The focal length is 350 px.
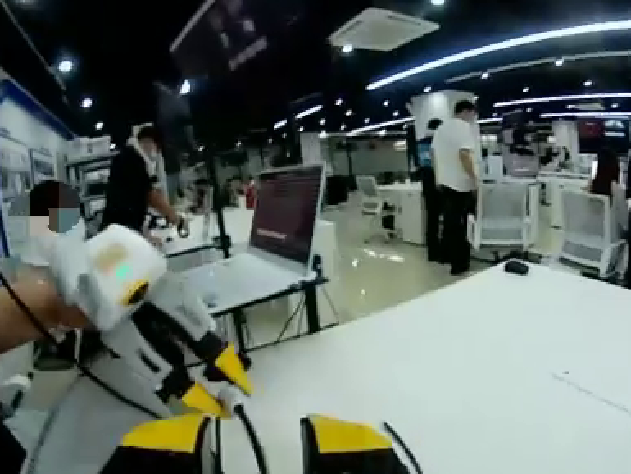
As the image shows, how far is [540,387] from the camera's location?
0.484m

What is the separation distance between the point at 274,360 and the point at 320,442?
2.274 feet

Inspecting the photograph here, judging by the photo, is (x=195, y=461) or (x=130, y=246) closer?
(x=195, y=461)

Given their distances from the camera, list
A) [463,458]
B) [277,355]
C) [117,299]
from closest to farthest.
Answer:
1. [117,299]
2. [463,458]
3. [277,355]

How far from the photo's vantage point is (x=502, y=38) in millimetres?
3563

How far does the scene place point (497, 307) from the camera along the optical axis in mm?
845

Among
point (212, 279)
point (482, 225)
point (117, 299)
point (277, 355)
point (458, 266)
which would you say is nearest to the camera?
point (117, 299)

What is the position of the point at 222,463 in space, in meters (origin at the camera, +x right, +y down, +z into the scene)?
(-0.128, 0.335, 0.419)

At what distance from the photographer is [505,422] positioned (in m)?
0.429

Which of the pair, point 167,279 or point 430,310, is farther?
point 430,310

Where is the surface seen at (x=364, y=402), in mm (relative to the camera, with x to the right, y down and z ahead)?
(94, 284, 551)

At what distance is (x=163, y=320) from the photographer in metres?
0.273

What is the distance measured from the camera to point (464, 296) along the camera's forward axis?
37.93 inches

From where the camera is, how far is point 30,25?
1820 millimetres

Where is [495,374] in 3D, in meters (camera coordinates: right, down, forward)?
(0.354, 0.248, 0.558)

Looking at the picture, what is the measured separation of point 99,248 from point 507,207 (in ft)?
9.974

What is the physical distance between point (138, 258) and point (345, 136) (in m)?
5.962

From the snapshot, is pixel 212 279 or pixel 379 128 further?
pixel 379 128

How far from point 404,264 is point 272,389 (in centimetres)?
349.8

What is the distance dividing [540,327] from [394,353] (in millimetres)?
383

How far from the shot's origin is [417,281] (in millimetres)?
3335

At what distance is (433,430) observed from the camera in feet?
1.479

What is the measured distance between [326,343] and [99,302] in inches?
25.03
